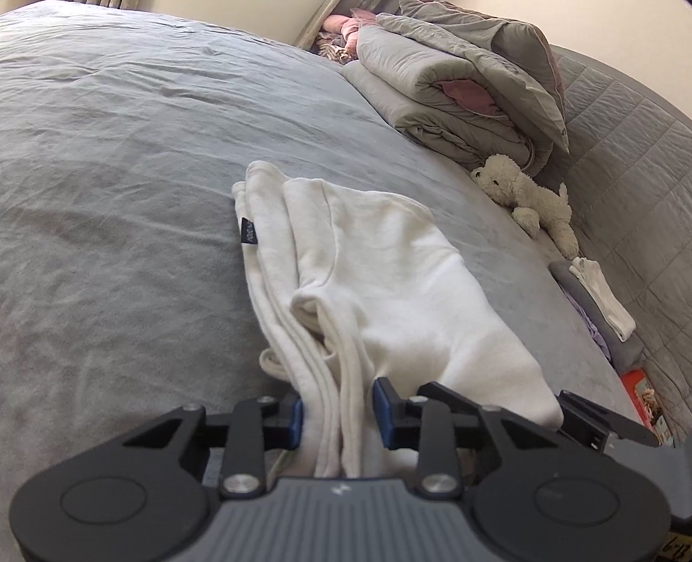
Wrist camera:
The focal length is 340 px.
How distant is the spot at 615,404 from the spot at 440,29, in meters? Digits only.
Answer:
1.022
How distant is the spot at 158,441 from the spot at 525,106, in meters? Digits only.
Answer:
0.900
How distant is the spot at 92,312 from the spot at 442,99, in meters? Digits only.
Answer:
0.810
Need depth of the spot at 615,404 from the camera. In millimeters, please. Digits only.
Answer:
373
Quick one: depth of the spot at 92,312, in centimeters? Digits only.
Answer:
13.4
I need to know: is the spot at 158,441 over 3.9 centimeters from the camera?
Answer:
yep
